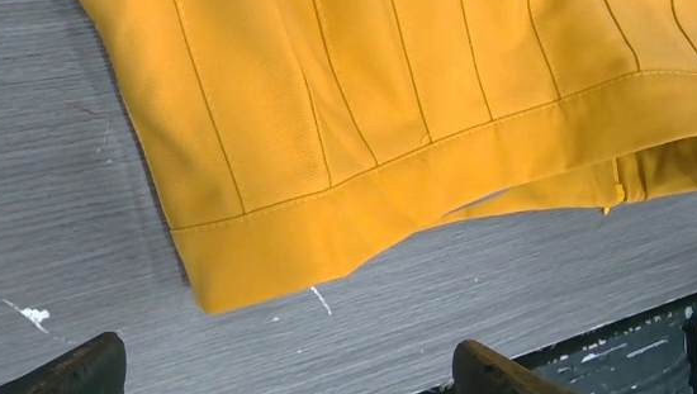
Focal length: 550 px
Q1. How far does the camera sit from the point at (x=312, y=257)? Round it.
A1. It's about 24 cm away.

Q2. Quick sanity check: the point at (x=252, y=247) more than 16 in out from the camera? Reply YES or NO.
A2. NO

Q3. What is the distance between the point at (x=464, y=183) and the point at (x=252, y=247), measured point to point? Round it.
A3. Best guess: 12 cm.

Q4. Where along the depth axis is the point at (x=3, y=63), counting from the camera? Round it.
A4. Approximately 21 cm.

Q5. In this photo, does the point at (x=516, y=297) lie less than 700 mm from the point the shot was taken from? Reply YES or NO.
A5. YES

